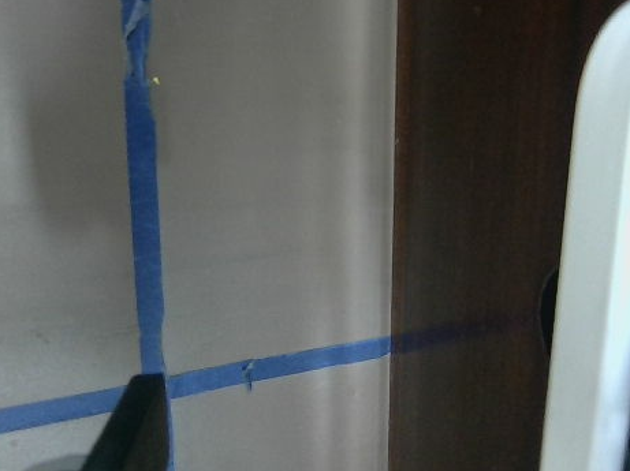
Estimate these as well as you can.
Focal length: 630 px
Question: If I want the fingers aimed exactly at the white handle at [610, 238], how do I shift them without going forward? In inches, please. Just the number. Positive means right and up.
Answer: (1.8, 1.8)

